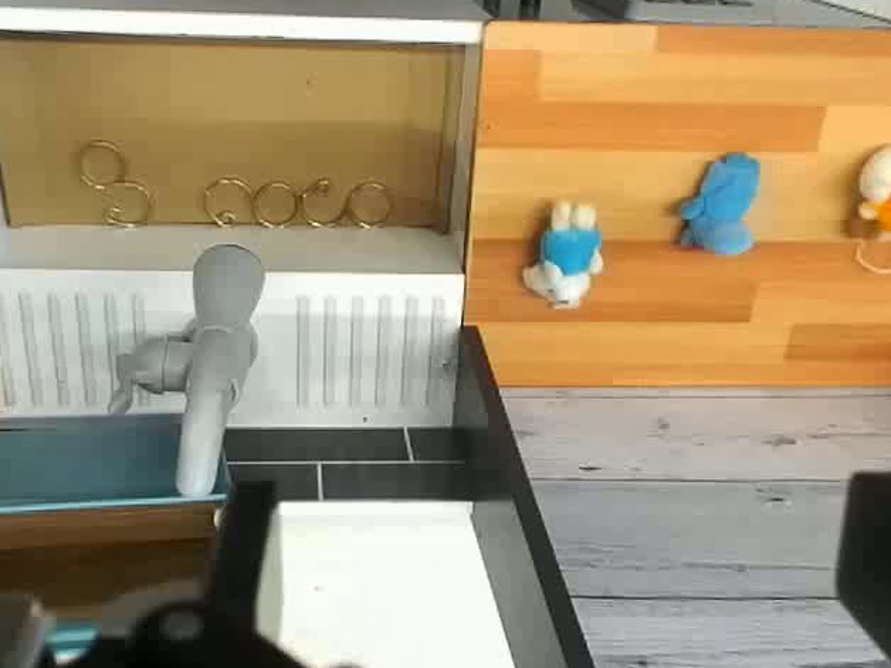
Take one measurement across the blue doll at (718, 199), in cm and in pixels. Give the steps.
Real span ≈ 6.3 cm
Opposite edges: (713, 252), (723, 155)
Span in the image = √((723 − 713)² + (252 − 155)²) = 98 px
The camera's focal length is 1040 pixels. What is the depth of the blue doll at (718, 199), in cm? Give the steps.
Depth = focal length × real span / span in the image = 1040 × 6.3 / 98 = 66.9 cm
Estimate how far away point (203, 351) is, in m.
0.547
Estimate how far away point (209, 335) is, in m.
0.556
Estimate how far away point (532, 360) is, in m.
0.729
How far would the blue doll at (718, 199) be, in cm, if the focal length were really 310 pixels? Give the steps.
Depth = focal length × real span / span in the image = 310 × 6.3 / 98 = 19.9 cm
